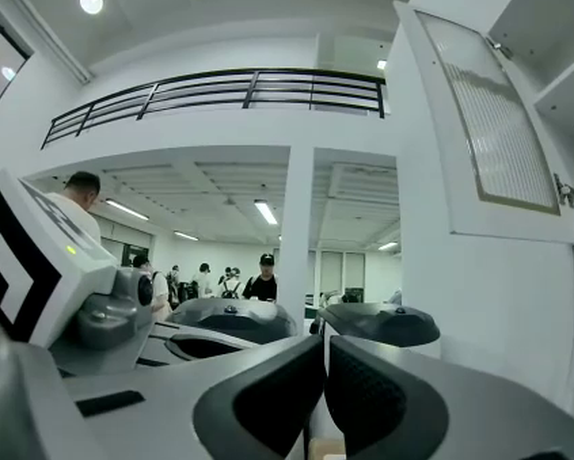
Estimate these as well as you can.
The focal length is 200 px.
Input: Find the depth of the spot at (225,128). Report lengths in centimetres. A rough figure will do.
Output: The spot at (225,128) has a depth from the camera of 197cm.
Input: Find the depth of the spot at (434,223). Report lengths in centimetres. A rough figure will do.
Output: The spot at (434,223) has a depth from the camera of 100cm.
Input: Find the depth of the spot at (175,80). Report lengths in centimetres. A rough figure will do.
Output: The spot at (175,80) has a depth from the camera of 263cm.
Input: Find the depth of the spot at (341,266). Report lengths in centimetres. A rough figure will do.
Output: The spot at (341,266) has a depth from the camera of 537cm.
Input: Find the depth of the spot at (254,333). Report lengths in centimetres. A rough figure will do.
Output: The spot at (254,333) has a depth from the camera of 63cm.
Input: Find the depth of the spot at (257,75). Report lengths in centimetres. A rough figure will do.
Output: The spot at (257,75) has a depth from the camera of 231cm.
